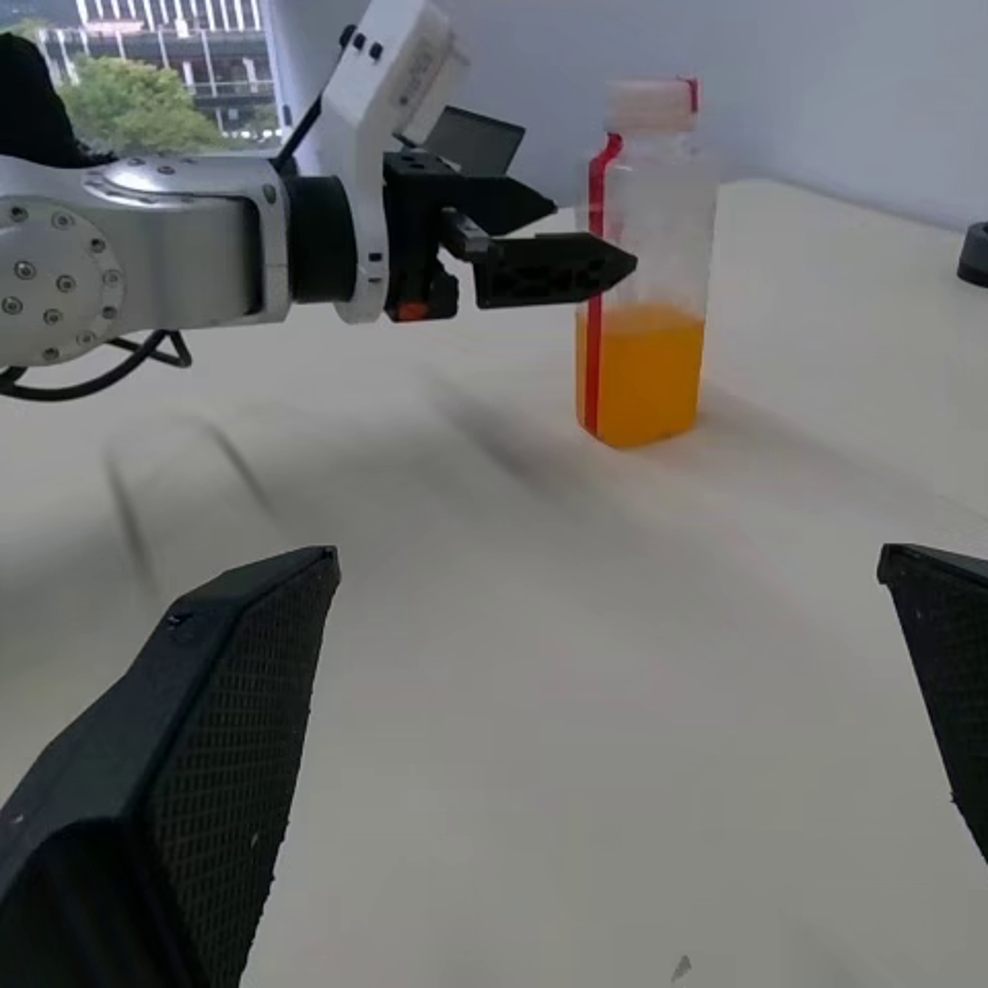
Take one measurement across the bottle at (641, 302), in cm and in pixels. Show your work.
True span ≈ 15.9 cm
Edges: (629, 448), (661, 81)
Span in pixels = √((661 - 629)² + (448 - 81)²) = 368 px
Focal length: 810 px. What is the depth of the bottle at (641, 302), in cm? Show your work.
Depth = focal length · true span / span in pixels = 810 · 15.9 / 368 = 35.0 cm
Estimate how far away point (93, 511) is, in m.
0.349
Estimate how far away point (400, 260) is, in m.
0.314
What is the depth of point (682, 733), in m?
0.244
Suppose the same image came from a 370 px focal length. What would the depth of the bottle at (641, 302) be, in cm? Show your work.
Depth = focal length · true span / span in pixels = 370 · 15.9 / 368 = 16.0 cm
